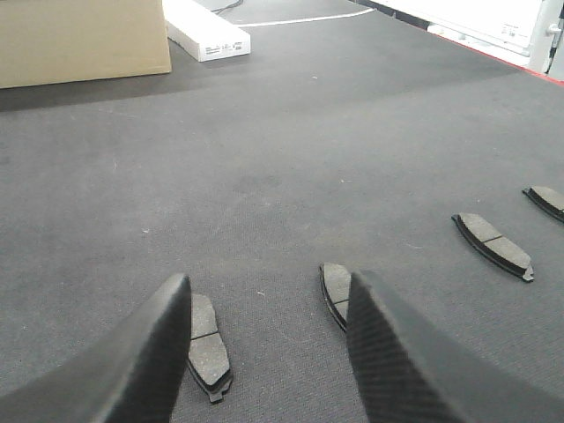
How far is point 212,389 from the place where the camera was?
1.162 feet

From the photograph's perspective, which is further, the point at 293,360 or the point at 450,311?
the point at 450,311

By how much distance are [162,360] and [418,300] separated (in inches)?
15.18

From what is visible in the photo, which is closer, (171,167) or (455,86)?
(171,167)

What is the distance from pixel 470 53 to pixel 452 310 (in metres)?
0.863

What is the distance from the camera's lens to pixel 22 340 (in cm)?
40.1

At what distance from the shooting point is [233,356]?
38.6cm

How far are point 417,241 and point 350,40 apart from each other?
0.817 m

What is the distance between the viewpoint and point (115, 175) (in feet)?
2.058

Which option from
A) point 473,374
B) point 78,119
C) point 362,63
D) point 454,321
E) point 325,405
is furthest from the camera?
point 362,63

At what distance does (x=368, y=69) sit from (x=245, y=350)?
2.560 ft

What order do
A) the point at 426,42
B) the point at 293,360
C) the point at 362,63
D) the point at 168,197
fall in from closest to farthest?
1. the point at 293,360
2. the point at 168,197
3. the point at 362,63
4. the point at 426,42

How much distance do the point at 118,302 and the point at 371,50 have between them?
0.911m

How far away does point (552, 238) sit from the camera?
51.2 cm

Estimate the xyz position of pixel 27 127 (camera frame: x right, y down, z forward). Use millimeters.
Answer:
(-412, -114, 754)

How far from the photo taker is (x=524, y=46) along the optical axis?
39.37 inches

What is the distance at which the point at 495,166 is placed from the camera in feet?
2.102

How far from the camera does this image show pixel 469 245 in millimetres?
501

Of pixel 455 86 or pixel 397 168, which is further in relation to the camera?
pixel 455 86

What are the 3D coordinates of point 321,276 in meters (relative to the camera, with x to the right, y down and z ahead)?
(0.054, 0.086, 0.455)

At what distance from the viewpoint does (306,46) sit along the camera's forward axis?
114.0cm

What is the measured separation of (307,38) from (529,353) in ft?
3.254

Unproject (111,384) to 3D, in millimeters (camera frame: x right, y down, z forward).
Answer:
(-27, 33, 76)
